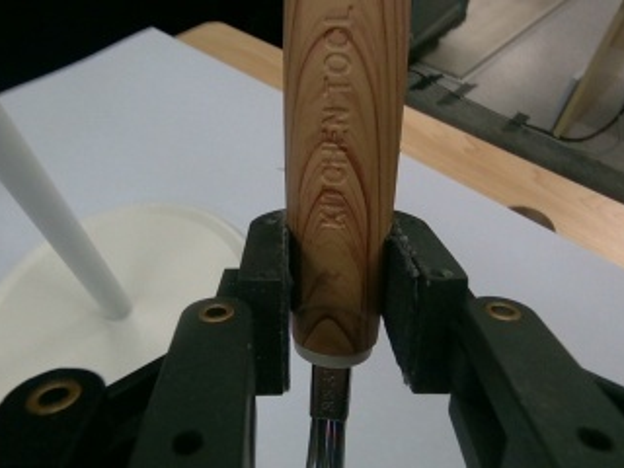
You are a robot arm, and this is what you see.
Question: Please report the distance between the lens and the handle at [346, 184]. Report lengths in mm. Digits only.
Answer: 84

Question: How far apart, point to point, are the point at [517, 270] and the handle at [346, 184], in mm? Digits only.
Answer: 293

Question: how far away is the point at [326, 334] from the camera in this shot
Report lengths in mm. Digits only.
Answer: 92

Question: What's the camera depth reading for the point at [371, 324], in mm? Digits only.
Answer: 93

